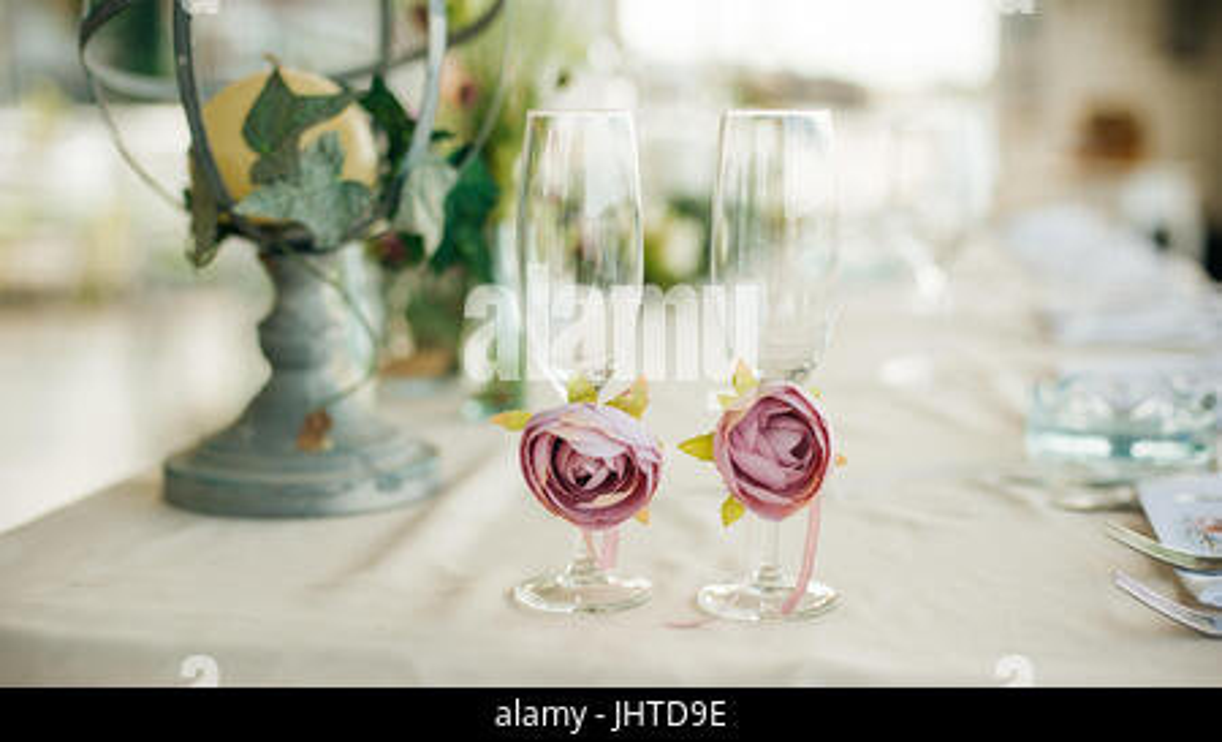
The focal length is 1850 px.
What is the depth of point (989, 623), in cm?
82.3
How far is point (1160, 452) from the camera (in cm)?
108.9
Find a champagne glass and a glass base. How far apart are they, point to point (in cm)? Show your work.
Champagne glass: at (775, 297), depth ≈ 82.1 cm
Glass base: at (764, 602), depth ≈ 83.8 cm
Difference in the image plane ≈ 13.7 cm
Depth difference = 83.8 - 82.1 = 1.7 cm
Distance = √(difference in the image plane² + depth difference²) = √(13.7² + 1.7²) = 13.8 cm
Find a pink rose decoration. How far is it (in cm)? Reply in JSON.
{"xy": [590, 463], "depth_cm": 80.4}
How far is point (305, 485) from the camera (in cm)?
100.3
